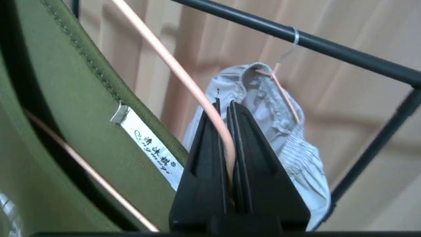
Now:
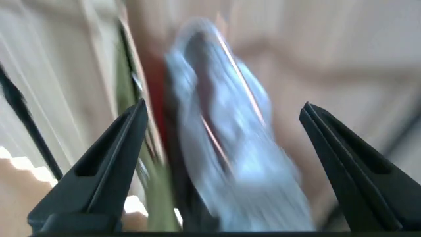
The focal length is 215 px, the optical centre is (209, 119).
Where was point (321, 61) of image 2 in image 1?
[314, 107]
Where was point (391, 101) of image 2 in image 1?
[357, 143]
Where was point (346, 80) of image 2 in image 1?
[329, 124]
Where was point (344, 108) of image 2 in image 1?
[325, 144]
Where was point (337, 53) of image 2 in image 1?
[326, 104]
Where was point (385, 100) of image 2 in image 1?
[353, 142]
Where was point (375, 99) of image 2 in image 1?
[347, 140]
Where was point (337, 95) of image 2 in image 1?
[322, 133]
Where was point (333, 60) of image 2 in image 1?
[322, 108]
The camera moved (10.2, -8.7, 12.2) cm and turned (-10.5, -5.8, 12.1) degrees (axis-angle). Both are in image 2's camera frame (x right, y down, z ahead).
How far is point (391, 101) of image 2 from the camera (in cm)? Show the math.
In image 1: (357, 143)
Lens distortion: small
Corrected for the turn = (357, 143) rotated by (10.5, 5.8, -12.1) degrees = (391, 67)
Shift in y = 67 - 101 = -34 px
Pixels from centre = 67 - 119 = -52 px
Depth = (focal length * move down - pixels from centre * move ahead) / shift = (215 * (-8.7) - (-52) * 12.2) / (-34) = (-1870.5 - (-634.4)) / (-34) = -1236.1 / (-34) = 36.4 cm
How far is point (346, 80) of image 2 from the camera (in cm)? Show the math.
In image 1: (329, 124)
Lens distortion: small
Corrected for the turn = (329, 124) rotated by (10.5, 5.8, -12.1) degrees = (357, 53)
Shift in y = 53 - 80 = -27 px
Pixels from centre = 53 - 119 = -66 px
Depth = (focal length * move down - pixels from centre * move ahead) / shift = (215 * (-8.7) - (-66) * 12.2) / (-27) = (-1870.5 - (-805.2)) / (-27) = -1065.3 / (-27) = 39.5 cm
